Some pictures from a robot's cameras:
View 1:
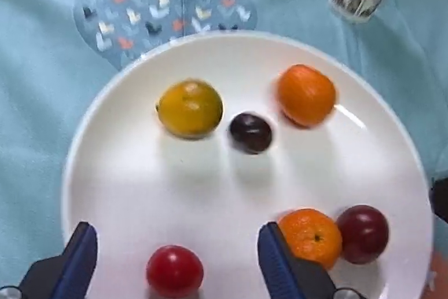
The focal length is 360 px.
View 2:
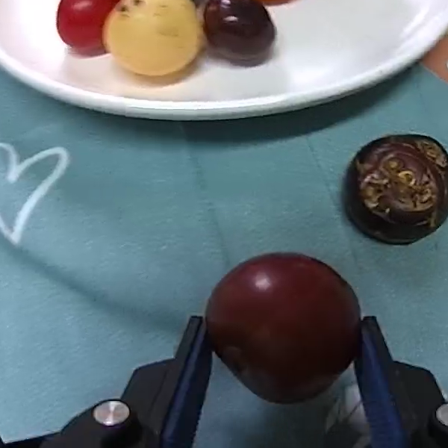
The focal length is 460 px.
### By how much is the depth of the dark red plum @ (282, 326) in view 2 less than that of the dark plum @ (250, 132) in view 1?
12.8 centimetres

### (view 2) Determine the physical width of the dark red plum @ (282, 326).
3.5 centimetres

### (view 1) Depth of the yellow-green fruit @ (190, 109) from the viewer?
22.2 centimetres

